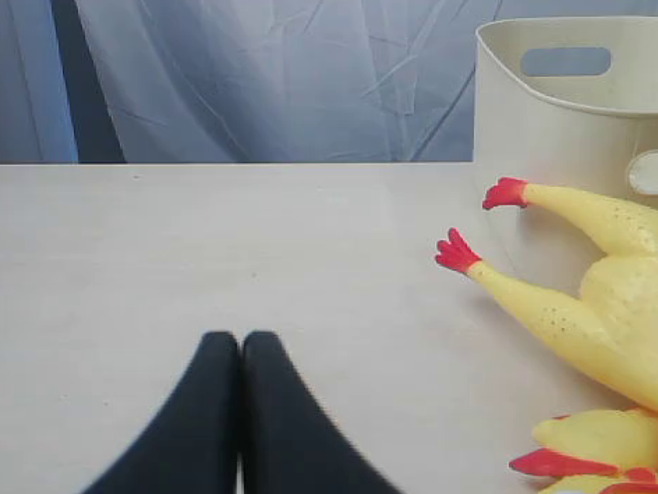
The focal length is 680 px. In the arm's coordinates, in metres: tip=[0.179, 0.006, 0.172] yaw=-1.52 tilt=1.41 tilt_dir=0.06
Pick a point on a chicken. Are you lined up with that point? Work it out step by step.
Chicken: at (614, 303)
Where the gripper would land if lowered vertically: below the image
Gap right in the image ~ 0.177 m
Gap up in the image ~ 0.177 m
Image right, in the arm's axes = (cos(yaw), sin(yaw)) = (cos(-1.52), sin(-1.52)) = (0.051, -0.999)
Image up, in the arm's axes = (-sin(yaw), cos(yaw)) = (0.999, 0.051)
Move = gap right * image right + gap up * image up = 0.177 * (0.051, -0.999) + 0.177 * (0.999, 0.051) = (0.186, -0.168) m
Target = tip + move = (0.179, 0.006) + (0.186, -0.168) = (0.365, -0.162) m
Distance to move = sqrt(0.186**2 + (-0.168)**2) = 0.251 m
Lined up (within 0.02 m)? 0.251 >= 0.02, so no
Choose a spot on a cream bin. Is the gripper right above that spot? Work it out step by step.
Cream bin: at (530, 123)
Where the gripper would land if lowered vertically: below the image
Gap right in the image ~ 0.180 m
Gap up in the image ~ 0.312 m
Image right, in the arm's axes = (cos(yaw), sin(yaw)) = (cos(-1.52), sin(-1.52)) = (0.051, -0.999)
Image up, in the arm's axes = (-sin(yaw), cos(yaw)) = (0.999, 0.051)
Move = gap right * image right + gap up * image up = 0.180 * (0.051, -0.999) + 0.312 * (0.999, 0.051) = (0.321, -0.164) m
Target = tip + move = (0.179, 0.006) + (0.321, -0.164) = (0.500, -0.158) m
Distance to move = sqrt(0.321**2 + (-0.164)**2) = 0.360 m
Lined up (within 0.02 m)? 0.360 >= 0.02, so no
